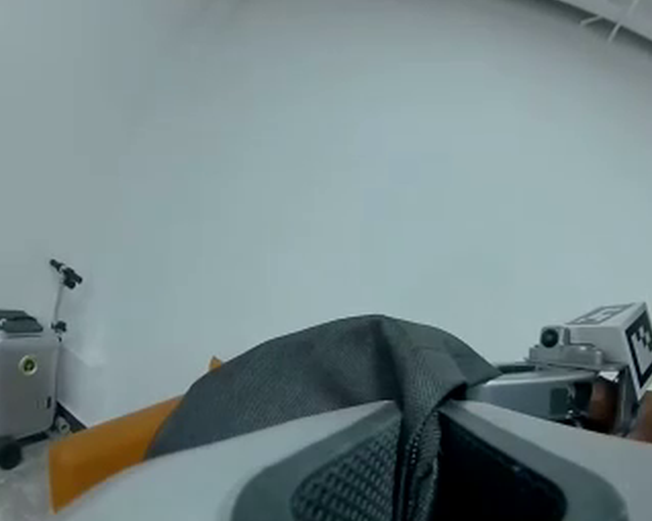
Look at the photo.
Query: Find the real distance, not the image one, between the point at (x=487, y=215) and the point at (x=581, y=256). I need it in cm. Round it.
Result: 41
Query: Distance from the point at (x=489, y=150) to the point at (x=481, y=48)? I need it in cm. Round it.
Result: 55
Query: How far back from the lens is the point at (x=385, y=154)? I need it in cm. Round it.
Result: 114
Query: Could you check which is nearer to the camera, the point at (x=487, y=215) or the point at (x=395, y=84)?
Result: point at (x=487, y=215)
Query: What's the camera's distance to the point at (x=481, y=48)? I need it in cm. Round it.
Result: 109
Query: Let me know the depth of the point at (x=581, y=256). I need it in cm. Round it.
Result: 89
